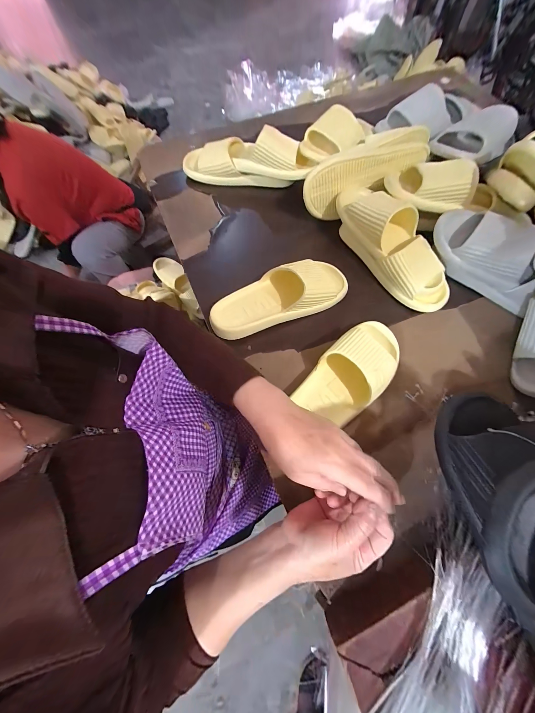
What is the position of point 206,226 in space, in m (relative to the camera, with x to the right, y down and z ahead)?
(-0.131, -0.280, 0.522)

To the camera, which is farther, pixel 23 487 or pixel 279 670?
pixel 279 670

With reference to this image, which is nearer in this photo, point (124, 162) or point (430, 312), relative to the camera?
point (430, 312)

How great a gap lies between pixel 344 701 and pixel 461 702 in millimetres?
948

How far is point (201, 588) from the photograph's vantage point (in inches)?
10.59

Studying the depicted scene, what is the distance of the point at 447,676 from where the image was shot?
21.7 centimetres

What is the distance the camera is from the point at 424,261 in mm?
419

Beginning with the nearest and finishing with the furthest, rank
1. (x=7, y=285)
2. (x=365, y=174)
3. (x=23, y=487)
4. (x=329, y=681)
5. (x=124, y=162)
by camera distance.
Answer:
(x=23, y=487) → (x=7, y=285) → (x=365, y=174) → (x=329, y=681) → (x=124, y=162)

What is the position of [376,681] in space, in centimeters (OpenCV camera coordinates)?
(10.1, 30.2, 22.5)

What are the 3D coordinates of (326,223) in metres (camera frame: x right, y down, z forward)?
(0.128, -0.285, 0.522)

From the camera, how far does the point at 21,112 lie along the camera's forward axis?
1.266m

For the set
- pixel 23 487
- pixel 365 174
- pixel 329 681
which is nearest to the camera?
pixel 23 487

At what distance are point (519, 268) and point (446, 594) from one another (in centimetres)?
46.6

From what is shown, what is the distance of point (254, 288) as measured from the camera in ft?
1.447

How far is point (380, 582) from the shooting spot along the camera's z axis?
28.6 centimetres

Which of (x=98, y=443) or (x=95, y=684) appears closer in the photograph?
(x=95, y=684)

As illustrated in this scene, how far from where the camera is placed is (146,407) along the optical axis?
0.259 m

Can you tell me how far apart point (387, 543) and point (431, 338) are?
0.327 metres

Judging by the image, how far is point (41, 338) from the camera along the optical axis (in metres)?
0.191

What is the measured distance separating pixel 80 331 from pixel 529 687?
0.522 meters

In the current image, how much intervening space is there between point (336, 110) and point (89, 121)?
183.7 centimetres

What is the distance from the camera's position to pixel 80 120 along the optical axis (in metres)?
1.490

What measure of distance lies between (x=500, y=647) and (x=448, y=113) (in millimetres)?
1019
